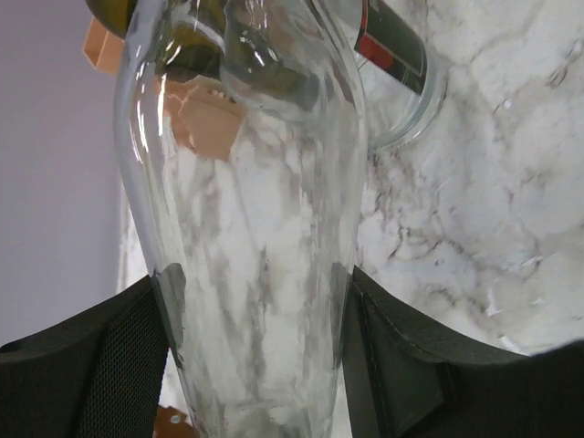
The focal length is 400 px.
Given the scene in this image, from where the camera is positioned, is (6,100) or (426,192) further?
(6,100)

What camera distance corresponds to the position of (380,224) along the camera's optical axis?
1.039ft

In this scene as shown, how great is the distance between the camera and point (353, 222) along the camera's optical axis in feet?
1.072

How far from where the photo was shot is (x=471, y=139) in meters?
0.277

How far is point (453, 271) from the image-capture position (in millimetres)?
274

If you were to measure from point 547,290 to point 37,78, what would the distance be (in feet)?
2.317

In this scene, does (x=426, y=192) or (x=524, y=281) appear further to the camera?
(x=426, y=192)

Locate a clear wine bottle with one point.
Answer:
(251, 228)

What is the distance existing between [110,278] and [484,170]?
57.5 centimetres

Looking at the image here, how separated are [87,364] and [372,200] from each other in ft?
0.905

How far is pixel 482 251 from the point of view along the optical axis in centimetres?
26.4

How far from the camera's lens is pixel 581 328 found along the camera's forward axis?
0.737 feet

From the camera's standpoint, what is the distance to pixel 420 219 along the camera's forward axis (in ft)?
0.969

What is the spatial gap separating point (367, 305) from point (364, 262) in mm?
221

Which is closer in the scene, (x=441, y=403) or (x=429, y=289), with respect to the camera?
(x=441, y=403)

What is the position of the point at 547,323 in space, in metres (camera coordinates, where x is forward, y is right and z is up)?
(0.235, 0.150, -0.061)

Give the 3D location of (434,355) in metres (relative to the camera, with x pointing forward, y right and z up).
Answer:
(0.069, 0.025, -0.024)

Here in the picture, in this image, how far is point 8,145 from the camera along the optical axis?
1.817 feet
